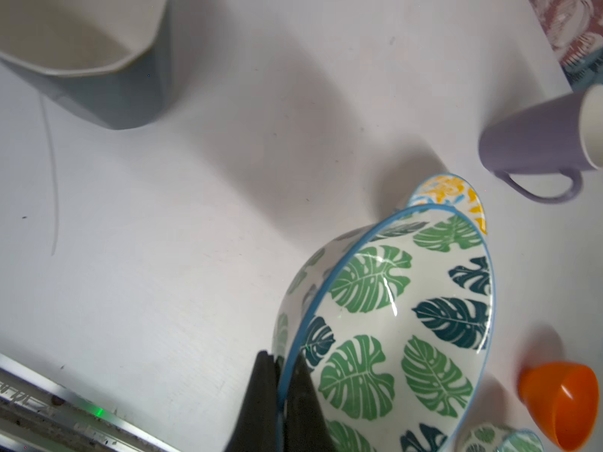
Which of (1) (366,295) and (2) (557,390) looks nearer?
(1) (366,295)

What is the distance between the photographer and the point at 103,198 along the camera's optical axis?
0.632ft

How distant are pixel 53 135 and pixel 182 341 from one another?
7.30 inches

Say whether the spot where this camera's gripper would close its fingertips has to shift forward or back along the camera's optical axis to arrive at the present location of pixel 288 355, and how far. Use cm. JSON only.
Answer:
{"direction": "back", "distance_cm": 2.1}

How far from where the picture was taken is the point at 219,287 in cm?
23.2

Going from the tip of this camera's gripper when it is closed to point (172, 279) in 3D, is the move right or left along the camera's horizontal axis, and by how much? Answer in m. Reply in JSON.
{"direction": "left", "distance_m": 0.107}

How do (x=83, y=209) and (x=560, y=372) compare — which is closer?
(x=83, y=209)

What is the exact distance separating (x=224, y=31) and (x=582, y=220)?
0.63m

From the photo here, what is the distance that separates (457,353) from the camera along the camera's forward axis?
14.3 centimetres

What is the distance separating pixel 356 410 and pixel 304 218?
160mm

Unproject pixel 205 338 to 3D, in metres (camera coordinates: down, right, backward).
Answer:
(0.097, -0.089, -0.229)

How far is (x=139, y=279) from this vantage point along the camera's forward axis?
20.5 cm

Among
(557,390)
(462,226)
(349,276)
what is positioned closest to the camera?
(462,226)

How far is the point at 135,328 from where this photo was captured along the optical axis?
20.5cm

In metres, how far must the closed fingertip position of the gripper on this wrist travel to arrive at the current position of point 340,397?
0.07

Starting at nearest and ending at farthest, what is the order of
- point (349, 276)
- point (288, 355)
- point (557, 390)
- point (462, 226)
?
point (288, 355) → point (462, 226) → point (349, 276) → point (557, 390)

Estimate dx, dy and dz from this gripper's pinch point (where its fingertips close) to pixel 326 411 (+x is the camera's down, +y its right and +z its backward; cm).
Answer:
(4.5, 2.0, -4.4)

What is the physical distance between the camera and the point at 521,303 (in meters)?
0.41

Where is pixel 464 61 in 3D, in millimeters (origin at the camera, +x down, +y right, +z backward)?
(-203, 213, -347)

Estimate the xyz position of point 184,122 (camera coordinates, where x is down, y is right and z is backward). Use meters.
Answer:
(-0.085, -0.104, -0.214)

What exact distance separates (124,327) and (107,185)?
11.1cm

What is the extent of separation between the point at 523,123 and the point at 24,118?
479mm

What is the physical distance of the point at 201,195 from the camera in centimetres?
22.2

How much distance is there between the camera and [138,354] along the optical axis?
0.21 metres

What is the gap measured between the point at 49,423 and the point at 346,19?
0.44m

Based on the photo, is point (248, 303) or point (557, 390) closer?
point (248, 303)

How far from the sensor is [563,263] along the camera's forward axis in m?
0.46
